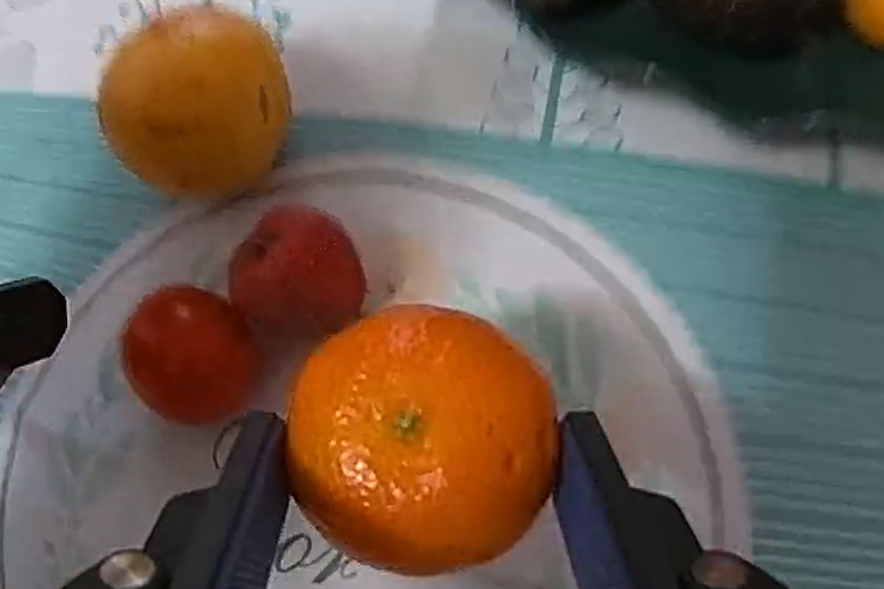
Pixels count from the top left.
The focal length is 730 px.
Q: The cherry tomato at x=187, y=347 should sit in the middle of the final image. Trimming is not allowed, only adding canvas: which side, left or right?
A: Left.
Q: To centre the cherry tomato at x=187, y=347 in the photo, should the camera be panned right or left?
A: Left.
